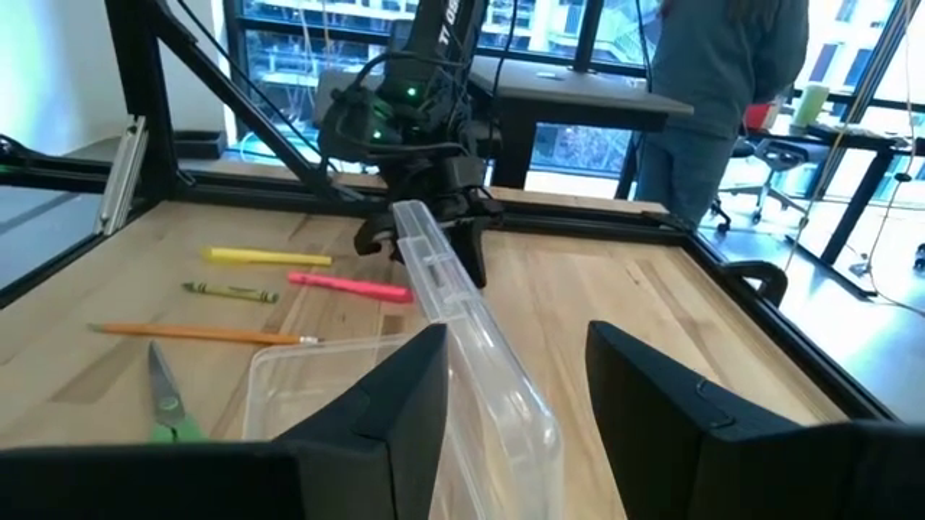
Straight-line range from the fingertips to the yellow-green crayon: 43.3 cm.
Measured at the fingertips, my distance to the pink pen is 38.2 cm.
The horizontal offset in the image from the tool tip to the box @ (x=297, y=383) is 14.6 cm left.
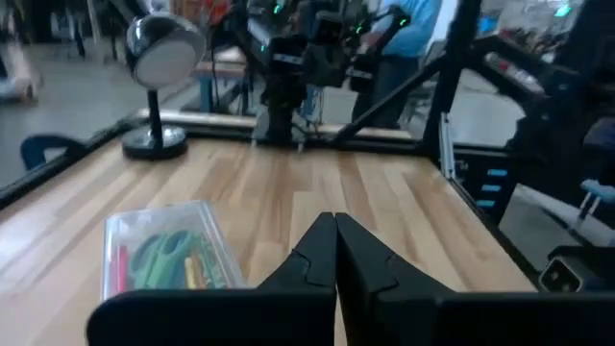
Straight-line range from the fingertips to the green scissors: 34.3 cm.
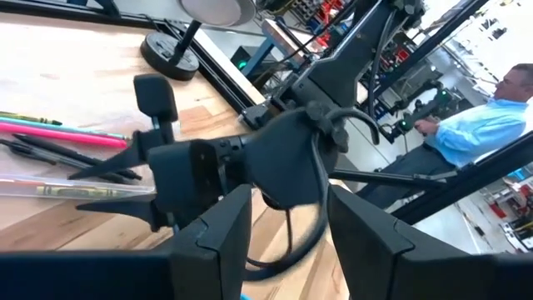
Straight-line range from the fingertips to the black pen @ (x=21, y=149): 34.2 cm.
